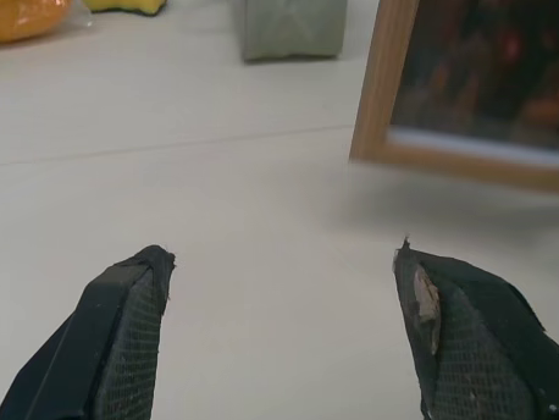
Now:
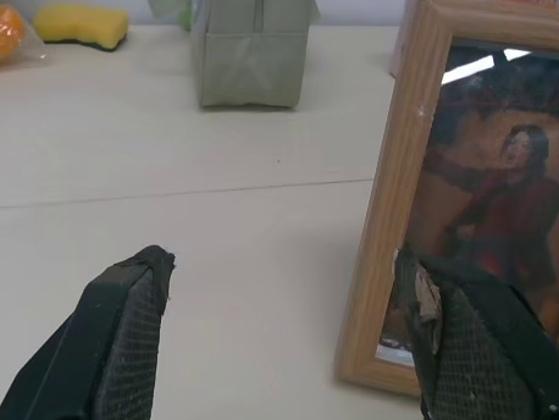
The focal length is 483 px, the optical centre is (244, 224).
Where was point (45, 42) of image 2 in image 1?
[92, 11]
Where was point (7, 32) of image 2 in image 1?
[56, 2]
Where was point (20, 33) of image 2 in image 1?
[67, 2]
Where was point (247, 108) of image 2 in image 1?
[289, 59]
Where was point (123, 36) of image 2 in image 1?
[164, 1]
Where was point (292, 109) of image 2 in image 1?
[335, 58]
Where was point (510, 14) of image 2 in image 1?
out of view
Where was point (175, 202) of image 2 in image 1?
[223, 146]
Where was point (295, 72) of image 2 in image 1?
[337, 18]
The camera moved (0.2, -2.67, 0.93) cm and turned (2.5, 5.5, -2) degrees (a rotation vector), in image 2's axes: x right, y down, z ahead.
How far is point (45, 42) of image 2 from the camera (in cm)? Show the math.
In image 1: (92, 11)
Lens distortion: small
With the camera's turn undone = (92, 11) rotated by (-2.5, -5.5, 2) degrees = (50, 23)
Parallax in y = 23 − 42 = -19 px
Pixels from centre = 23 − 224 = -201 px
Depth = (focal length × move down − pixels from centre × move ahead) / parallax = (483 × (-2.67) − (-201) × 0.93) / (-19) = (-1289.61 − (-186.93)) / (-19) = -1102.68 / (-19) = 58.0 cm
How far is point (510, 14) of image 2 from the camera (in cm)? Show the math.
In image 1: out of view, so can't triangulate
Depth by eye ≈ 17.2 cm
